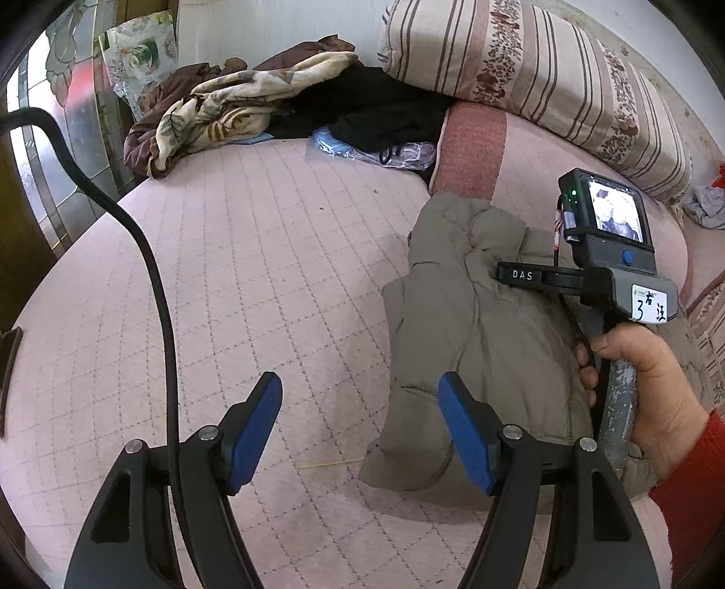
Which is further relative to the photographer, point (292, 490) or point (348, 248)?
point (348, 248)

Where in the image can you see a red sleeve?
[691,491]

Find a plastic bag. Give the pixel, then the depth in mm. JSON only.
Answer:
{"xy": [412, 156], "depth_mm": 471}

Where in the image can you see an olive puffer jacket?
[476,317]

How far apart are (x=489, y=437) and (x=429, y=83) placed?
1.908 feet

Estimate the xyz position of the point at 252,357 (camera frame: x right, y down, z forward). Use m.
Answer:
(-0.091, 0.046, 0.219)

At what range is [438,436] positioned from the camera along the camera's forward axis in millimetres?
129

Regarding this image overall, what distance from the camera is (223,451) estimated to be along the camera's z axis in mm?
63

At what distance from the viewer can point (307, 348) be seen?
234mm

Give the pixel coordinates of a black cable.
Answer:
[158,285]

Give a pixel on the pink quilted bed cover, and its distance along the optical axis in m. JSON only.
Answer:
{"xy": [254, 281], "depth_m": 0.271}

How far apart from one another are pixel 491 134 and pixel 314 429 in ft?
1.671

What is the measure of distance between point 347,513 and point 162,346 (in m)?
0.208

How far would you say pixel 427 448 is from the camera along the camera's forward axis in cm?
12.6

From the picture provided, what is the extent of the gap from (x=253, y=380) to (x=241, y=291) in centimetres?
9.7

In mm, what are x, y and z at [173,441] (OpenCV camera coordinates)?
(-53, 40, 59)

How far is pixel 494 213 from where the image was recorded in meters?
0.271

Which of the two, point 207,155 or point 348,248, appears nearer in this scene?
point 348,248

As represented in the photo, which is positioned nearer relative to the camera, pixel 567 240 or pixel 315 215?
pixel 567 240

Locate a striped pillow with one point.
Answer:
[543,76]

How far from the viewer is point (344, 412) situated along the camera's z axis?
203 millimetres

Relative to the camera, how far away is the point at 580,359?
164mm

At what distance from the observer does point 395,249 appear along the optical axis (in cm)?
33.9
